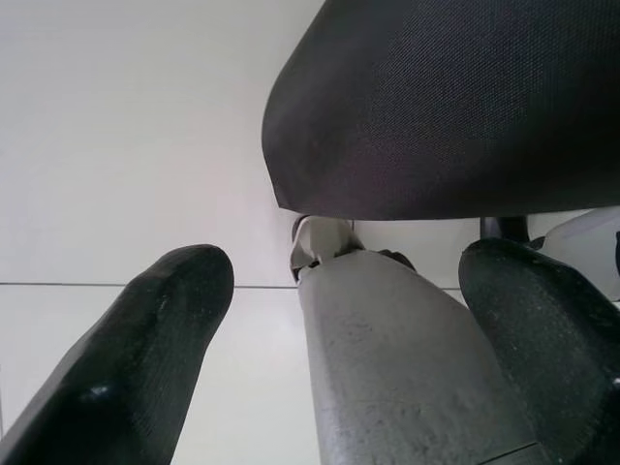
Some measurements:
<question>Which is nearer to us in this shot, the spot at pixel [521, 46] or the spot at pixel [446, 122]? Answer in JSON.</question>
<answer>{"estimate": "spot at pixel [521, 46]"}</answer>
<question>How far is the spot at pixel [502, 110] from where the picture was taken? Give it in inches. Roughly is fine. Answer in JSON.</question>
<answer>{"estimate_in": 4}</answer>
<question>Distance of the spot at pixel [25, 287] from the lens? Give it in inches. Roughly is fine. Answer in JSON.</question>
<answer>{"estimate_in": 24}</answer>
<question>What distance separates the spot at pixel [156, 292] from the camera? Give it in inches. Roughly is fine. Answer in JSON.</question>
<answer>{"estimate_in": 3}</answer>
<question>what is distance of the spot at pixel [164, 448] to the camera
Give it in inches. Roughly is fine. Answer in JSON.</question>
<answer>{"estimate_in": 3}</answer>
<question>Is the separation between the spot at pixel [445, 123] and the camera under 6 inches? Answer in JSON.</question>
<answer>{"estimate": true}</answer>
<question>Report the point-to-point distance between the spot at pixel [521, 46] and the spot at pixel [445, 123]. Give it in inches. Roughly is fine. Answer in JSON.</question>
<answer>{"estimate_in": 1}</answer>
